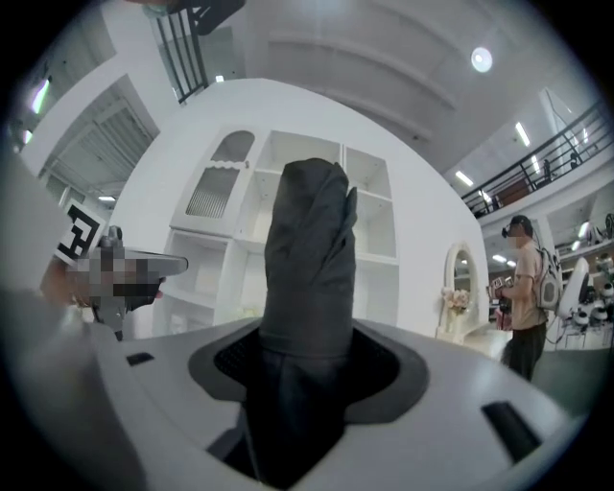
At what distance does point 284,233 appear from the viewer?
0.310 feet

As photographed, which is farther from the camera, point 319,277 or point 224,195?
point 224,195

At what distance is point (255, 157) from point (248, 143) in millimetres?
124

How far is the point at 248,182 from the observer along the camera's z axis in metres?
0.55

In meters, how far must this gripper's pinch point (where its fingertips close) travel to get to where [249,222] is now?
0.63

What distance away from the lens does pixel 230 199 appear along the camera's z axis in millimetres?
511

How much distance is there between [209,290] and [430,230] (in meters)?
1.59

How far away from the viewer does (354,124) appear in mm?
1191

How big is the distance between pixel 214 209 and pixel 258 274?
14.59 inches

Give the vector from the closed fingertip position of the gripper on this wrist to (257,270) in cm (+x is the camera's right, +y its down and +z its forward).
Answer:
(-25.0, 7.4, 59.8)

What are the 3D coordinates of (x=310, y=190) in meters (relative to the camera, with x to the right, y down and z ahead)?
(0.001, -0.038, 0.096)

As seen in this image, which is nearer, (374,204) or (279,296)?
(279,296)

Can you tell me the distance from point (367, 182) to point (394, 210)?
1.294 feet

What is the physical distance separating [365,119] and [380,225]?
57.41 inches

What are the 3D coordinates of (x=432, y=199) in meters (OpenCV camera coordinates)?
(1.178, -0.439, 1.098)

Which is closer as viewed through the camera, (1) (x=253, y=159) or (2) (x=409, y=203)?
(1) (x=253, y=159)

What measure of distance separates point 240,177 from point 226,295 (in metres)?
0.48

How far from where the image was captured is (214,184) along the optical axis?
524mm

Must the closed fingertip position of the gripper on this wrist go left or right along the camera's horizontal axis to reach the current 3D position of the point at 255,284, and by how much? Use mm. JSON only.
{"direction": "left", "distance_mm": 257}

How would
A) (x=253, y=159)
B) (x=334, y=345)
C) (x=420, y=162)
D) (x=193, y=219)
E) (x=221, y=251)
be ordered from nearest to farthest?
(x=334, y=345) < (x=193, y=219) < (x=253, y=159) < (x=221, y=251) < (x=420, y=162)

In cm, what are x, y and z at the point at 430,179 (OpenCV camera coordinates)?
(128.7, -70.0, 118.4)

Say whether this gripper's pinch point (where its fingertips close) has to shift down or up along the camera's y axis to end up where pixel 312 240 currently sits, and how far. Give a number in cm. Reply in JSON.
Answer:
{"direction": "up", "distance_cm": 5.7}

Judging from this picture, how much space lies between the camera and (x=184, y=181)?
2.453 feet

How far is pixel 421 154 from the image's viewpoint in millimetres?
3414

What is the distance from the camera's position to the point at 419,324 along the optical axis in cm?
77.7

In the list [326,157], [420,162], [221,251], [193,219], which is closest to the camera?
[193,219]

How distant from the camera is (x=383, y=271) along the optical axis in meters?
0.67
